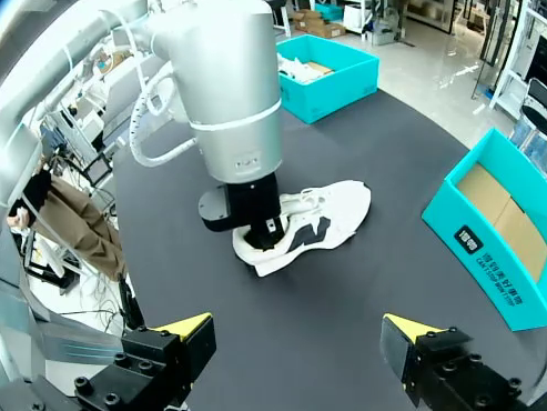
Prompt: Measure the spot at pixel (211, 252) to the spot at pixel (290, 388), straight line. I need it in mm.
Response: Approximately 332 millimeters.

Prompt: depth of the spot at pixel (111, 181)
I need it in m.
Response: Estimated at 1.648 meters.

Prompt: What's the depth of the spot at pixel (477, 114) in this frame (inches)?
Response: Maybe 60.5 inches.

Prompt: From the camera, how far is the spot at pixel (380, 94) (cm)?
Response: 67.3 centimeters or so.

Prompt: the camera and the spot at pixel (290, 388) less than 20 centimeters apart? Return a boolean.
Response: False

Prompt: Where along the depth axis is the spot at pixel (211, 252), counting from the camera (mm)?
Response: Around 509 millimeters.

